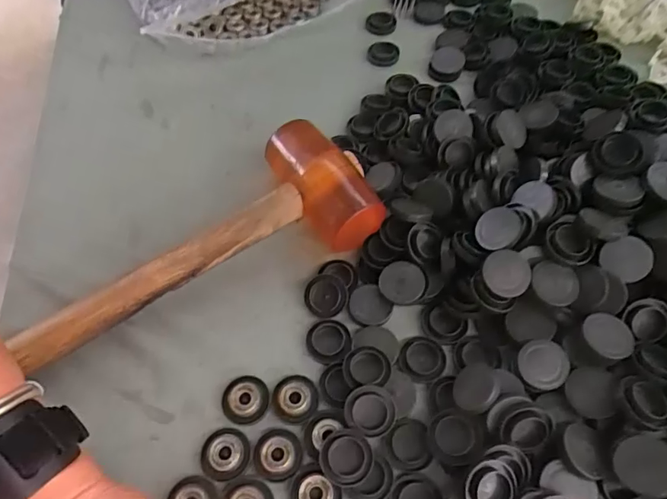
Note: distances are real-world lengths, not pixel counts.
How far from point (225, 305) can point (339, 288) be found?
0.093 meters

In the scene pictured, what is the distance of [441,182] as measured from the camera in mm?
391

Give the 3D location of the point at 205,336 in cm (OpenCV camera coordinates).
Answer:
(-9.4, 6.4, 36.3)

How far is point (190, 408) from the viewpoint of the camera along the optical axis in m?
0.341

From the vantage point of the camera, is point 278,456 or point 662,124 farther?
point 662,124

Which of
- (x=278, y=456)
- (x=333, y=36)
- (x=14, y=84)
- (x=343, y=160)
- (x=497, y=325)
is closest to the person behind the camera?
(x=278, y=456)

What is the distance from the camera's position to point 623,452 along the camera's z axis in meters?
0.288

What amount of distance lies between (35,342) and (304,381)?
0.186 meters

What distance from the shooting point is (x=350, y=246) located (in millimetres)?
396

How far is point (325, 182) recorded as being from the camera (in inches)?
14.93

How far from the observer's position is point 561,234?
34.8cm

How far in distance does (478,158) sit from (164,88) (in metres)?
0.321

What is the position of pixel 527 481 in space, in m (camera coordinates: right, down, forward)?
(0.118, 0.141, 0.299)

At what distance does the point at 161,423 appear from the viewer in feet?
1.106

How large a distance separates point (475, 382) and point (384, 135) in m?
0.229

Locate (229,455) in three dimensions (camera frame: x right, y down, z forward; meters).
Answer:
(-0.067, 0.134, 0.320)

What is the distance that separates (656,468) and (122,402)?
33.6 cm

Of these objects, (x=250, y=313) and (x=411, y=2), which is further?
(x=411, y=2)

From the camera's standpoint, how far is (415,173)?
41.7cm

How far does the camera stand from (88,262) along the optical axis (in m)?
0.413

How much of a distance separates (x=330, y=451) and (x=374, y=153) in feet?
0.823

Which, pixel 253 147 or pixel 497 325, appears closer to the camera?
pixel 497 325

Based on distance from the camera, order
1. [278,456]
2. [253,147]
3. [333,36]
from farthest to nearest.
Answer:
[333,36]
[253,147]
[278,456]
